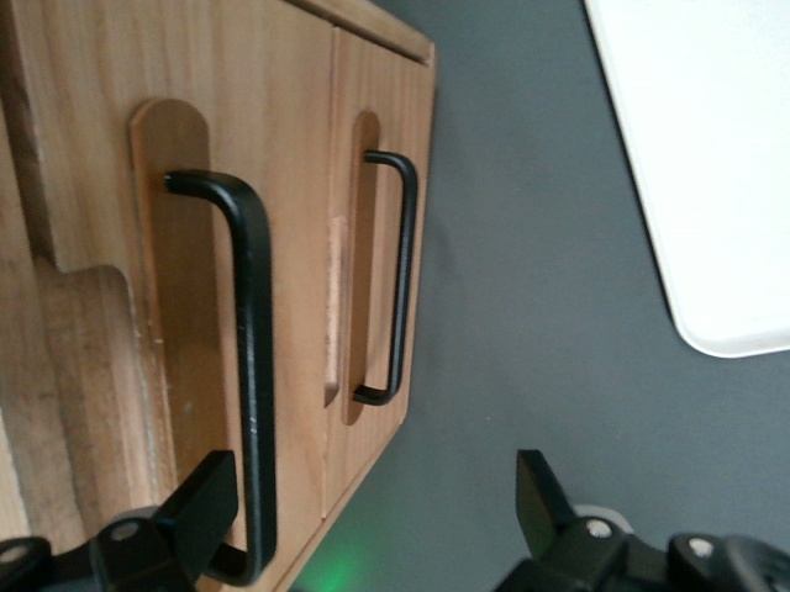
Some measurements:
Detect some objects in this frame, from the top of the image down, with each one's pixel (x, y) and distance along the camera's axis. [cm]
white tray: [700, 89]; 31.9 cm
wooden cabinet: [103, 417]; 15.5 cm

